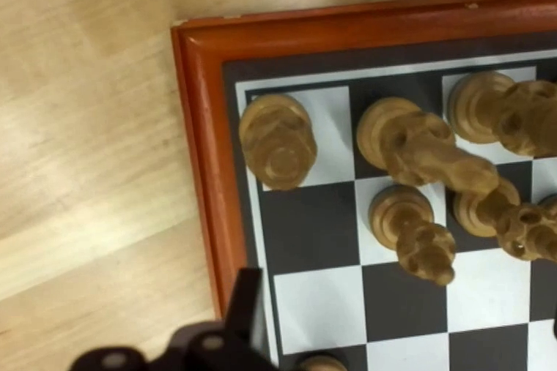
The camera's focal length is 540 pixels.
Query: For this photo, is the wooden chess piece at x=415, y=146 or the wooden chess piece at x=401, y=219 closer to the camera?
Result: Comparing how far the wooden chess piece at x=415, y=146 and the wooden chess piece at x=401, y=219 are from the camera, the nearer is the wooden chess piece at x=415, y=146.
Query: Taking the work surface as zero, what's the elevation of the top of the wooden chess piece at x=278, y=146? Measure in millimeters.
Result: The top of the wooden chess piece at x=278, y=146 is 98 millimeters above the work surface.
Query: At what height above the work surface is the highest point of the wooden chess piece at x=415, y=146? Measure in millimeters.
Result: The top of the wooden chess piece at x=415, y=146 is 111 millimeters above the work surface.
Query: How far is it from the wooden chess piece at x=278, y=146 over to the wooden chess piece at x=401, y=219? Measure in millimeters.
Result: Taking depth into account, the wooden chess piece at x=278, y=146 and the wooden chess piece at x=401, y=219 are 86 millimeters apart.
